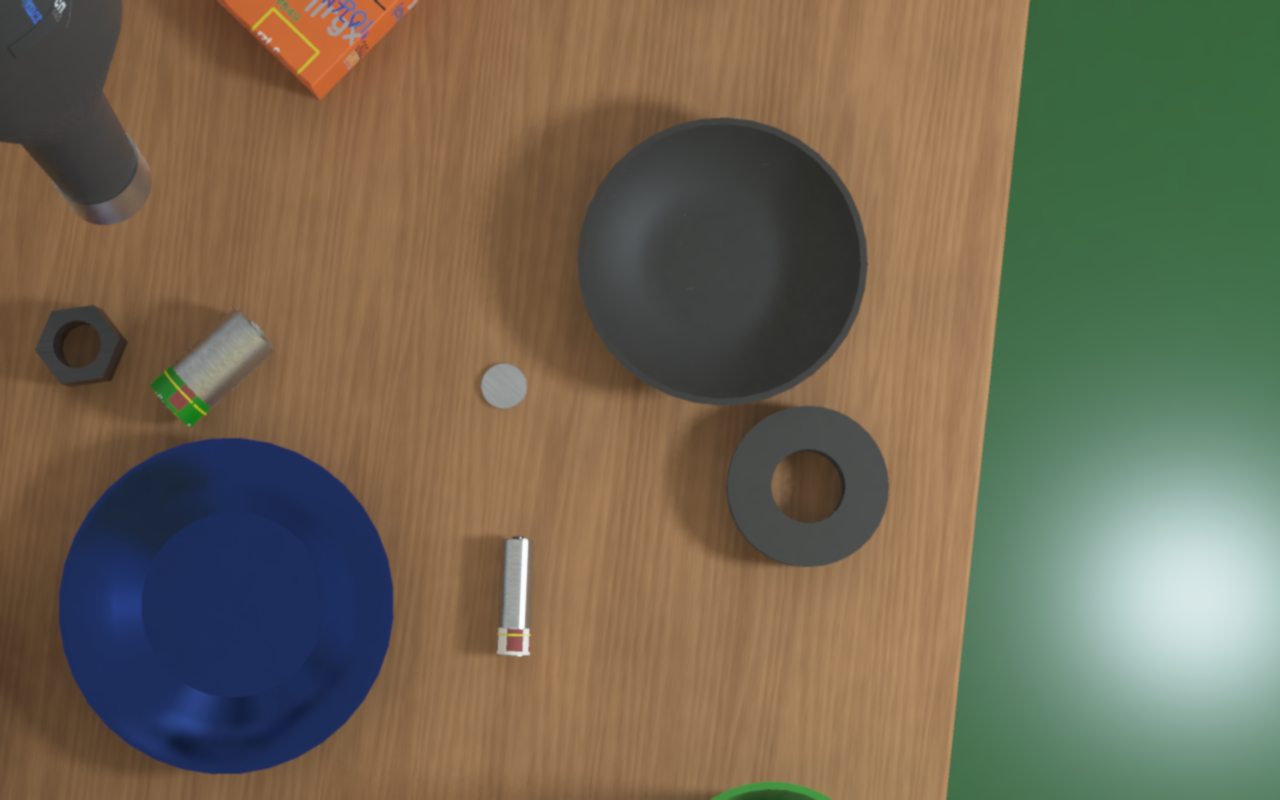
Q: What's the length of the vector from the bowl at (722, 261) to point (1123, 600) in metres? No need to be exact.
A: 0.72 m
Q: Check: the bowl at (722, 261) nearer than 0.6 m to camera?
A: no
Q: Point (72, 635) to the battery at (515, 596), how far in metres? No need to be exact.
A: 0.19 m
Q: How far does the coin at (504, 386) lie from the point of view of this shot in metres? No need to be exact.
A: 0.99 m
